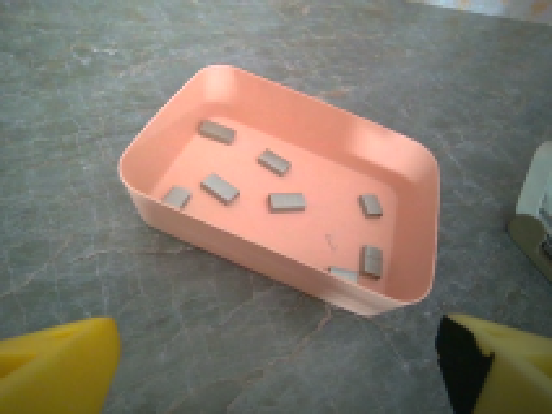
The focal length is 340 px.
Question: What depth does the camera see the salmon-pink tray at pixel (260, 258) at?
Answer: About 0.184 m.

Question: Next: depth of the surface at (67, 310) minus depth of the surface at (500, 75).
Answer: About -0.266 m.

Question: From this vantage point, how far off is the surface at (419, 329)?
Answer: About 0.210 m.

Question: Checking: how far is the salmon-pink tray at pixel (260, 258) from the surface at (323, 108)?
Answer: About 0.126 m.

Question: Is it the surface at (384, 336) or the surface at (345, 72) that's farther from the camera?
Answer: The surface at (345, 72).

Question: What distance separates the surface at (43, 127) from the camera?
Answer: About 0.237 m.

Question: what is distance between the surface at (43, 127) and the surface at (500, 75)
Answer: About 0.516 m.

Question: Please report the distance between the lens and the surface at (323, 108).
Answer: About 0.246 m.

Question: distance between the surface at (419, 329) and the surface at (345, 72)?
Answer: About 0.268 m.

